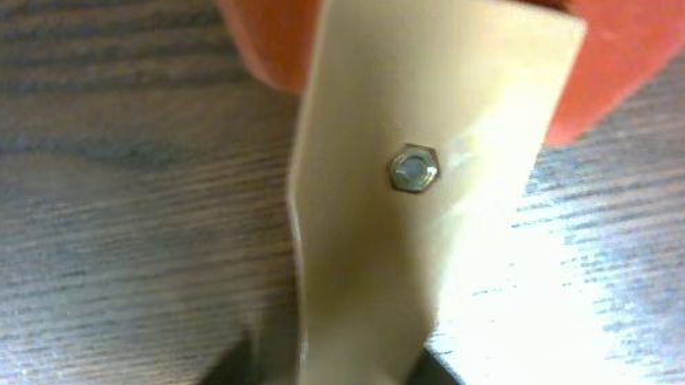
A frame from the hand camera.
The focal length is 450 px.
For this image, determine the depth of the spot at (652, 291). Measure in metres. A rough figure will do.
roughly 0.09 metres
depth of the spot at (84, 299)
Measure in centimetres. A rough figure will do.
roughly 9 centimetres
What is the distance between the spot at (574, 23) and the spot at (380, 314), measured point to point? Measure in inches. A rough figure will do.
roughly 2 inches
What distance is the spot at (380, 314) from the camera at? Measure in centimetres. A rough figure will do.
roughly 8 centimetres
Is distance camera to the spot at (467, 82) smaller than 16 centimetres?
yep
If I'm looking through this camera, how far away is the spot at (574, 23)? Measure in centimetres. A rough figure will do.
roughly 6 centimetres
